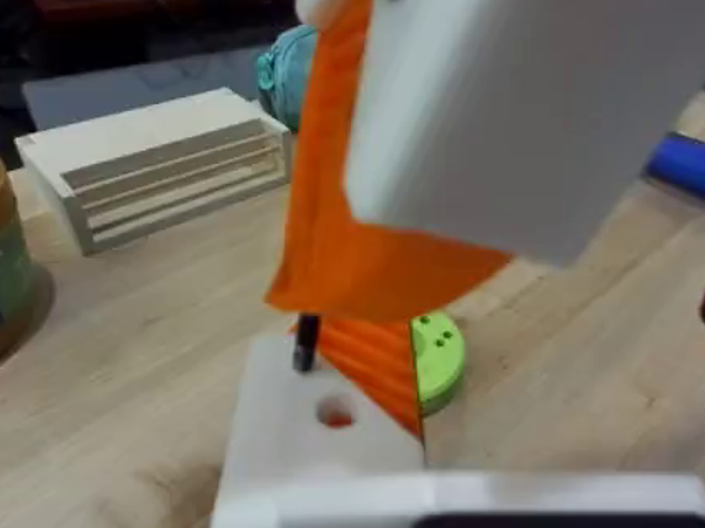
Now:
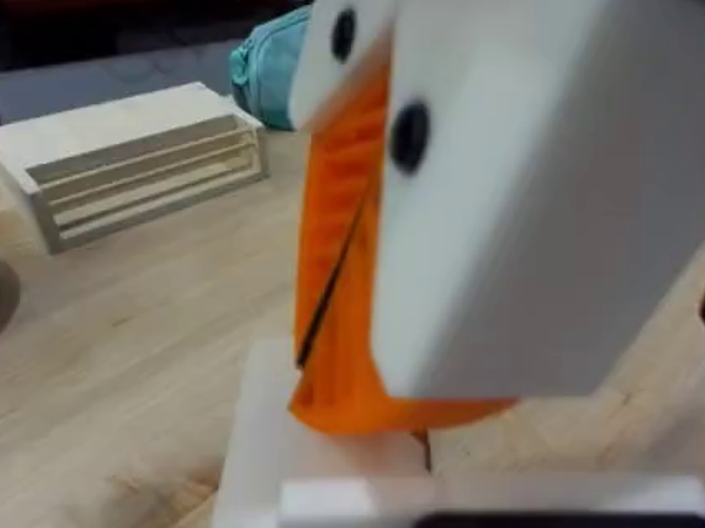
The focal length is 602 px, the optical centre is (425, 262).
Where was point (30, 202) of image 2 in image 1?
[65, 206]
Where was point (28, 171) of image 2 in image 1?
[63, 176]
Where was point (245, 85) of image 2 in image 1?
[271, 90]
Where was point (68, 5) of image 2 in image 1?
[101, 14]
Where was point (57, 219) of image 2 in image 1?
[90, 222]
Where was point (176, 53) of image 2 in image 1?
[204, 60]
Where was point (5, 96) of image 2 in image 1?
[41, 103]
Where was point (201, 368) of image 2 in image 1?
[227, 367]
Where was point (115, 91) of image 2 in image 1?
[145, 97]
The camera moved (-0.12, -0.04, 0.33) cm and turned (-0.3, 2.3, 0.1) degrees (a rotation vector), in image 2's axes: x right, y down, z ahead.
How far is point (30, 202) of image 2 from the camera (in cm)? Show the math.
Match in image 1: (65, 206)
Lens distortion: small
Corrected for the turn = (65, 206) rotated by (0.3, -2.3, -0.1) degrees = (31, 202)
Shift in x = 31 - 30 = 1 px, too small to triangulate
Estimated depth ≈ 41.1 cm
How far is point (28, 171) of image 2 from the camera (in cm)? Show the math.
Match in image 1: (63, 176)
Lens distortion: small
Corrected for the turn = (63, 176) rotated by (0.3, -2.3, -0.1) degrees = (29, 171)
Shift in x = 29 - 28 = 1 px, too small to triangulate
Estimated depth ≈ 42.8 cm
